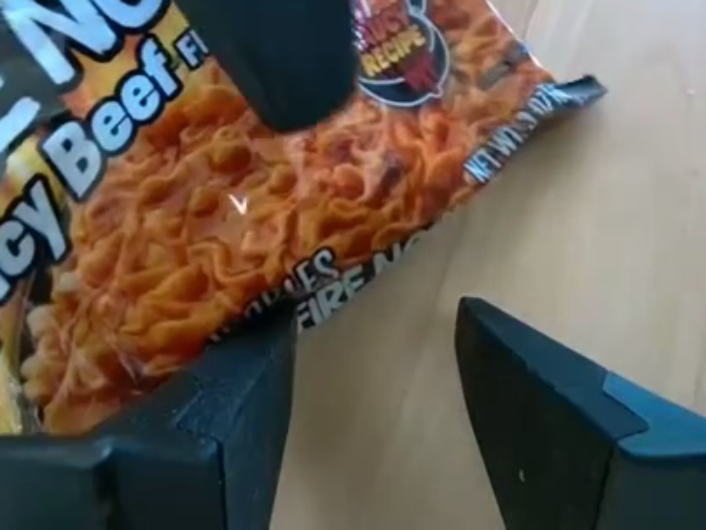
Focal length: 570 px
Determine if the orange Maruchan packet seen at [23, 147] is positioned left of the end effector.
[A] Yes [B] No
A
